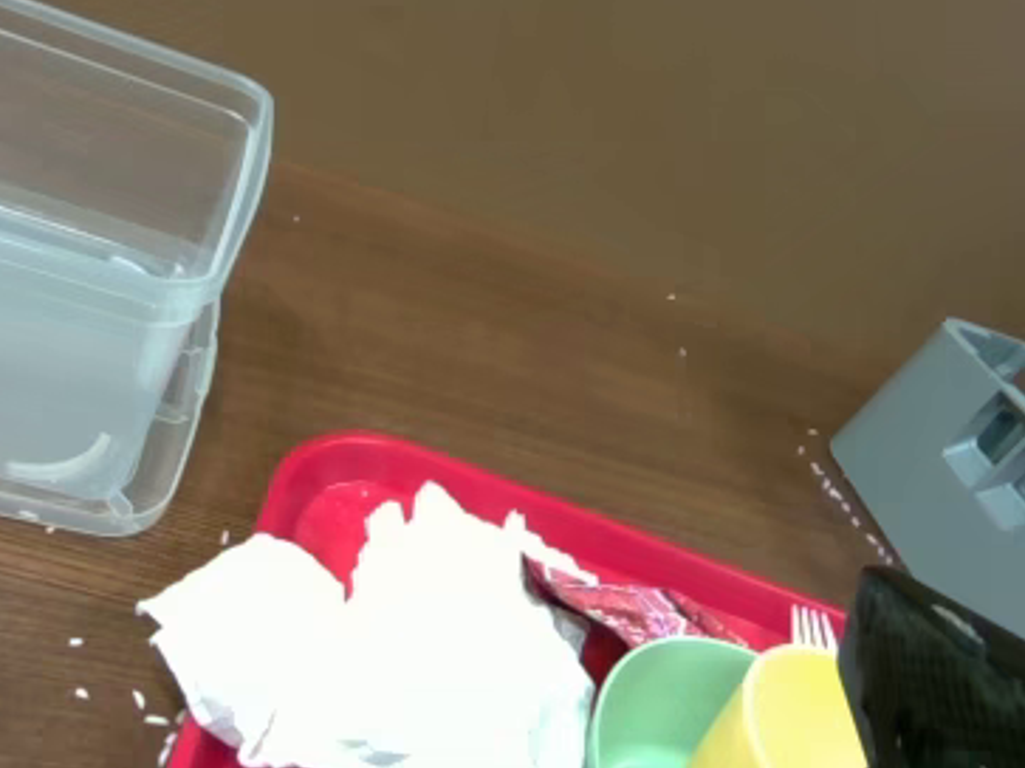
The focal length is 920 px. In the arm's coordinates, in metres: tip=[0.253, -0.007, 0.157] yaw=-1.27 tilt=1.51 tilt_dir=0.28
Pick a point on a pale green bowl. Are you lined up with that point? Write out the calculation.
Pale green bowl: pixel (664, 698)
Spot straight below the gripper: below the image
Error right in the image ≈ 0.149 m
Error up in the image ≈ 0.128 m
Image right, in the arm's axes = (cos(yaw), sin(yaw)) = (cos(-1.27), sin(-1.27)) = (0.296, -0.955)
Image up, in the arm's axes = (-sin(yaw), cos(yaw)) = (0.955, 0.296)
Move = error right × image right + error up × image up = 0.149 × (0.296, -0.955) + 0.128 × (0.955, 0.296) = (0.166, -0.104) m
Target = tip + move = (0.253, -0.007) + (0.166, -0.104) = (0.419, -0.111) m
Length of the move = √(0.166² + (-0.104)²) = 0.196 m
Lined up (within 0.02 m)? 0.196 ≥ 0.02, so no
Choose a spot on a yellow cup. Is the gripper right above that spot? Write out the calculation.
Yellow cup: pixel (786, 727)
Spot straight below the gripper: below the image
Error right in the image ≈ 0.161 m
Error up in the image ≈ 0.099 m
Image right, in the arm's axes = (cos(yaw), sin(yaw)) = (cos(-1.27), sin(-1.27)) = (0.296, -0.955)
Image up, in the arm's axes = (-sin(yaw), cos(yaw)) = (0.955, 0.296)
Move = error right × image right + error up × image up = 0.161 × (0.296, -0.955) + 0.099 × (0.955, 0.296) = (0.142, -0.124) m
Target = tip + move = (0.253, -0.007) + (0.142, -0.124) = (0.395, -0.131) m
Length of the move = √(0.142² + (-0.124)²) = 0.189 m
Lined up (within 0.02 m)? 0.189 ≥ 0.02, so no
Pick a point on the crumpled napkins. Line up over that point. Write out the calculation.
Crumpled napkins: pixel (376, 642)
Spot straight below the gripper: below the image
Error right in the image ≈ 0.055 m
Error up in the image ≈ 0.137 m
Image right, in the arm's axes = (cos(yaw), sin(yaw)) = (cos(-1.27), sin(-1.27)) = (0.296, -0.955)
Image up, in the arm's axes = (-sin(yaw), cos(yaw)) = (0.955, 0.296)
Move = error right × image right + error up × image up = 0.055 × (0.296, -0.955) + 0.137 × (0.955, 0.296) = (0.147, -0.012) m
Target = tip + move = (0.253, -0.007) + (0.147, -0.012) = (0.400, -0.019) m
Length of the move = √(0.147² + (-0.012)²) = 0.147 m
Lined up before the move (within 0.02 m)? 0.147 ≥ 0.02, so no
